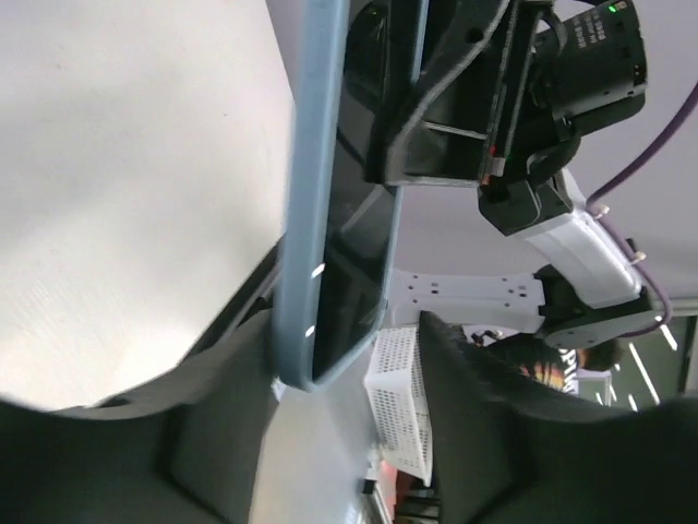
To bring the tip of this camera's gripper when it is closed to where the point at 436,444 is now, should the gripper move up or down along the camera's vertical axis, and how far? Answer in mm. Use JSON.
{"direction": "down", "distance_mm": 31}

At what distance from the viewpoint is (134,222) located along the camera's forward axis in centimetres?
36.1

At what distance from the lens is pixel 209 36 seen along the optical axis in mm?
487

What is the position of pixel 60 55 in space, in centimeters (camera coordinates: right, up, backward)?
(-21.1, 15.5, -30.7)

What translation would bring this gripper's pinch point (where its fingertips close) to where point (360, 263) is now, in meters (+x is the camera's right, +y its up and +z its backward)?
(0.005, 0.019, -0.001)

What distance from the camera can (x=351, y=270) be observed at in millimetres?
145

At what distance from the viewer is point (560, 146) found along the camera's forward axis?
0.29m

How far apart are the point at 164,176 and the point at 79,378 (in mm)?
192

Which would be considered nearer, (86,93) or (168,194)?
(86,93)

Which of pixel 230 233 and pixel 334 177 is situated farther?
pixel 230 233

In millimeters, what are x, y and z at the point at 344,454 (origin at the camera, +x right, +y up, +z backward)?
(-14, -332, -764)

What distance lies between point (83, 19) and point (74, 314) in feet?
0.75

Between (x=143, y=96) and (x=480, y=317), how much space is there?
0.42 m

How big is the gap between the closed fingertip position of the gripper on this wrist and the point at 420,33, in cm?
11.2

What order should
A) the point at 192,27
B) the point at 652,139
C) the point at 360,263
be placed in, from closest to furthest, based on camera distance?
the point at 360,263 < the point at 192,27 < the point at 652,139

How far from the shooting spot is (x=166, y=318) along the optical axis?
0.39 m

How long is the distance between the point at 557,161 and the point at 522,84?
0.363ft

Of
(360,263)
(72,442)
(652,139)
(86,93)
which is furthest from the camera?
(652,139)

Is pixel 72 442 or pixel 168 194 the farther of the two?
pixel 168 194

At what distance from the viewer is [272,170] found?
607 millimetres

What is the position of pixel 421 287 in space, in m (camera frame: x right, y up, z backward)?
(0.086, -0.023, -0.529)

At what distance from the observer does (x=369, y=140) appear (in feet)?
0.49

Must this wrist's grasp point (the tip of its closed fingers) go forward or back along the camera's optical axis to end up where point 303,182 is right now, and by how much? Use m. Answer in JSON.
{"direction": "back", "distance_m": 0.038}

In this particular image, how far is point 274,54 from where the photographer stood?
642 mm

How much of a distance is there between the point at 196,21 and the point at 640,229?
738mm

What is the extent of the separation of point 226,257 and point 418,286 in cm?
23.2

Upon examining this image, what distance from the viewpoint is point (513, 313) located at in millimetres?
502
